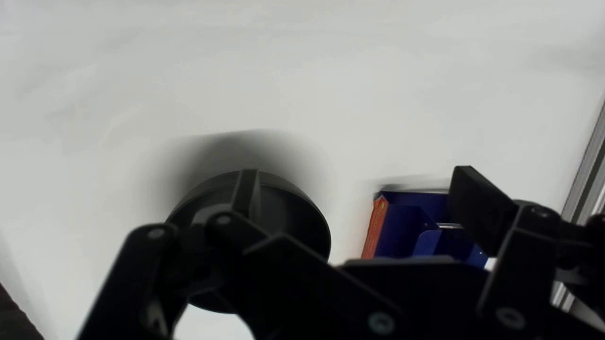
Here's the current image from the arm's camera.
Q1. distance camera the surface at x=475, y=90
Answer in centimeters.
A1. 35.6 centimeters

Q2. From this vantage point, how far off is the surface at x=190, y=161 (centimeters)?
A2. 35.1 centimeters

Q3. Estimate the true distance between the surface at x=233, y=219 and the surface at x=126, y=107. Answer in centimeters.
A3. 26.2 centimeters

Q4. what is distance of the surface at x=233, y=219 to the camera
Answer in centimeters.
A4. 11.6 centimeters

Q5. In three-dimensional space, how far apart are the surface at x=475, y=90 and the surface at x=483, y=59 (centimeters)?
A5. 3.1 centimeters

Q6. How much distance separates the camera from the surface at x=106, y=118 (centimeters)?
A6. 32.5 centimeters

